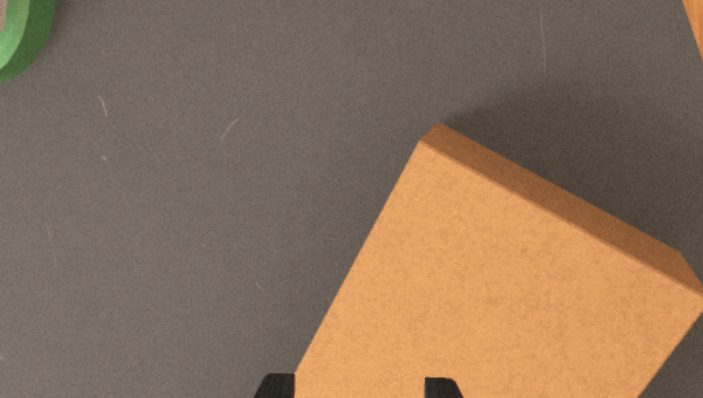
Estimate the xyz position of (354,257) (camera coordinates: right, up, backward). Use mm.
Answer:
(1, -25, -300)

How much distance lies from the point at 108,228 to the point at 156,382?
3.06 inches

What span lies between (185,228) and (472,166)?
144 mm

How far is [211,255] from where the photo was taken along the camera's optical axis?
1.036 ft

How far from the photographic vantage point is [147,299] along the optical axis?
1.080 ft

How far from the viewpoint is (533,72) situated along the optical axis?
267 mm

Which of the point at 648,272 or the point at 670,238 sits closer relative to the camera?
the point at 648,272

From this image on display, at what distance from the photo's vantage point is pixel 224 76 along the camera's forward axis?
0.30 metres

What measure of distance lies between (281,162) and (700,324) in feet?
0.58

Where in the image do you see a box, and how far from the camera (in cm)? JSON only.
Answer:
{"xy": [487, 319], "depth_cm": 23.7}

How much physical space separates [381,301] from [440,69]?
0.306ft

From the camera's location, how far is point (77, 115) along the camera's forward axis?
317 mm

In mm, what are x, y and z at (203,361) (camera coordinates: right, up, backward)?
(-69, -76, -329)

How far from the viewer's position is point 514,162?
27.5cm

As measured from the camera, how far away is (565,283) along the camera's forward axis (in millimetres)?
228

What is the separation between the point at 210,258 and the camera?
0.32 metres
